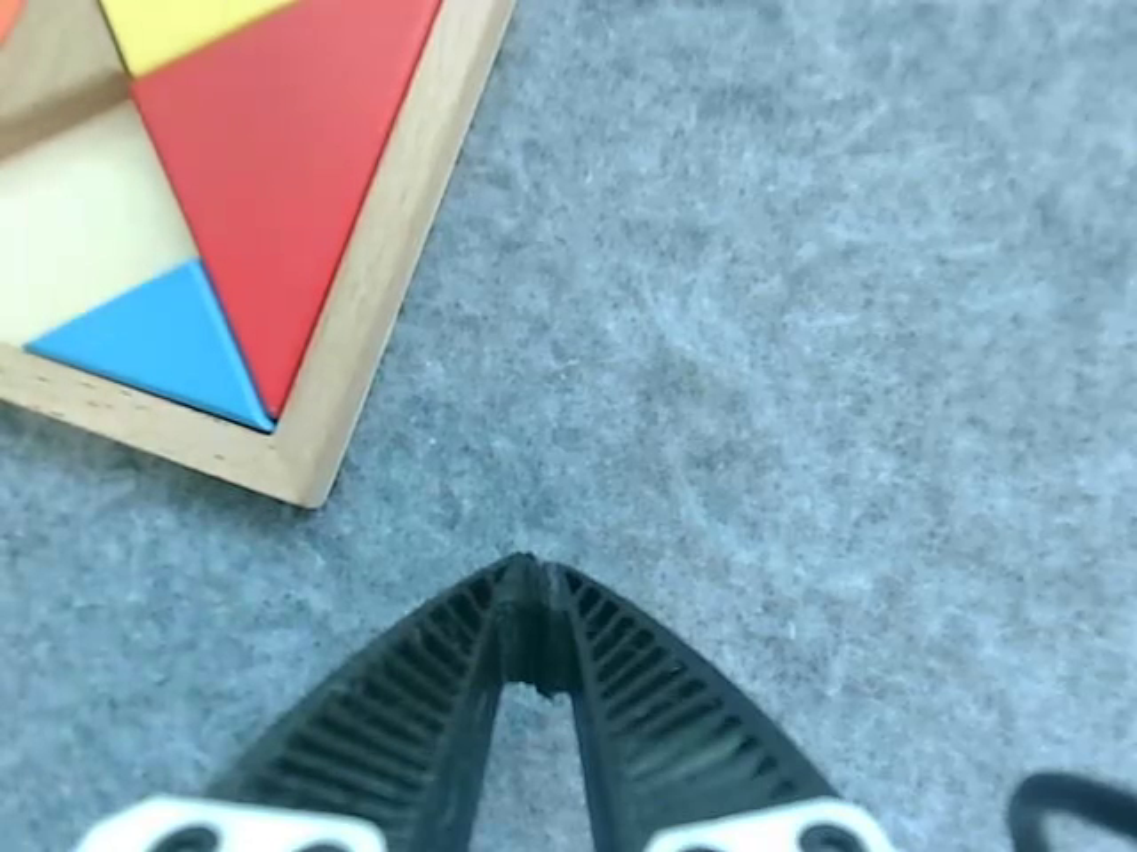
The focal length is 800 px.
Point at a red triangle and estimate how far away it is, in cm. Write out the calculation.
Location: (270, 123)
Opposite edges: (148, 127), (357, 209)
Span in pixels = sqrt((357 - 148)^2 + (209 - 127)^2) = 225 px
Physical span ≈ 4.1 cm
Distance from the camera = focal length * physical span / span in pixels = 800 * 4.1 / 225 = 14.6 cm
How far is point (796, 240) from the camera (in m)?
0.14
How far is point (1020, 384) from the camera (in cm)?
13.6
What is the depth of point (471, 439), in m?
0.14
